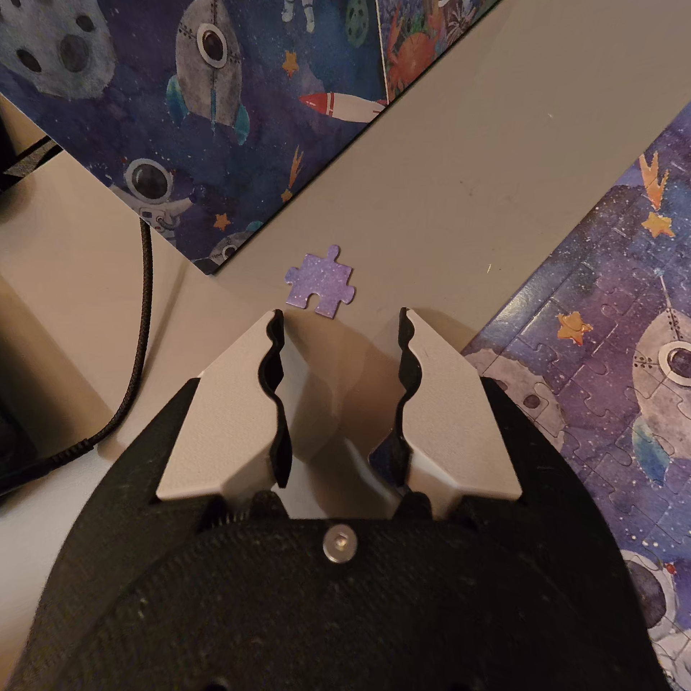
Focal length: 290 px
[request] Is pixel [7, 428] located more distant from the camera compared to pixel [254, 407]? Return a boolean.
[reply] true
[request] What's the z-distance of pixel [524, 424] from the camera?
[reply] roughly 77 mm
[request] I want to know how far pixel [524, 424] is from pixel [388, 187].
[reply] roughly 146 mm
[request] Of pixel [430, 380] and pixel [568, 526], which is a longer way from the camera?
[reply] pixel [430, 380]
